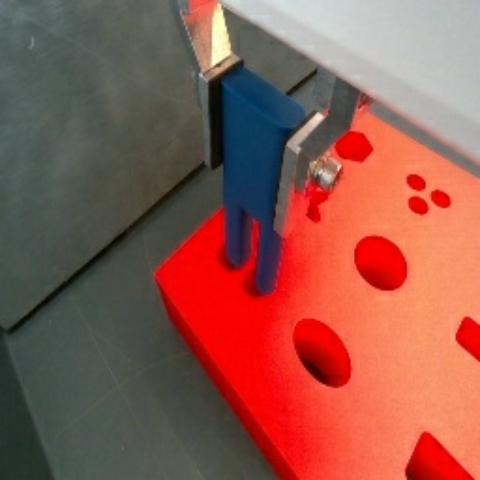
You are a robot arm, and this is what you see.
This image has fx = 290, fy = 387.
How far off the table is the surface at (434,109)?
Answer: Its height is 18 centimetres.
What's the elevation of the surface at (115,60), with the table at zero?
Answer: Its height is 9 centimetres.
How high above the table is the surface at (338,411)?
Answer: It's 5 centimetres up.
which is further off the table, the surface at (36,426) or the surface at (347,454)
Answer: It's the surface at (347,454).
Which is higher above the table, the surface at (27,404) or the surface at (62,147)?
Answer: It's the surface at (62,147).
